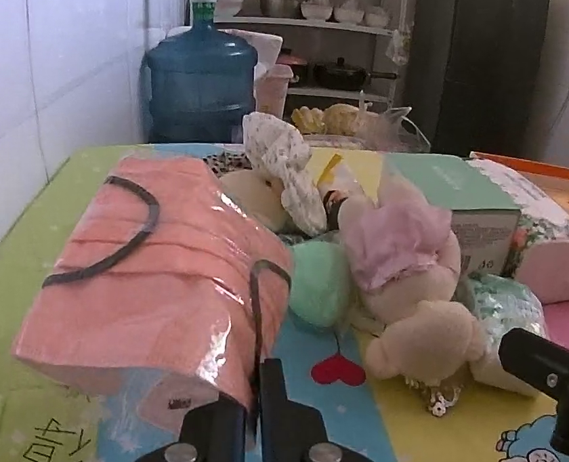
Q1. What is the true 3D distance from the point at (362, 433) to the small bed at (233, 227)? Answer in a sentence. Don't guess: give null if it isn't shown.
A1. null

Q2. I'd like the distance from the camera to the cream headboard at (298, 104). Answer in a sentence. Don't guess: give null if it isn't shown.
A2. null

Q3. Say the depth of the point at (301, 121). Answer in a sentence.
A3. The point at (301, 121) sits about 1.530 m away.

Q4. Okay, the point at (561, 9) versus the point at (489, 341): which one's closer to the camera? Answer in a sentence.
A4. The nearer one is the point at (489, 341).

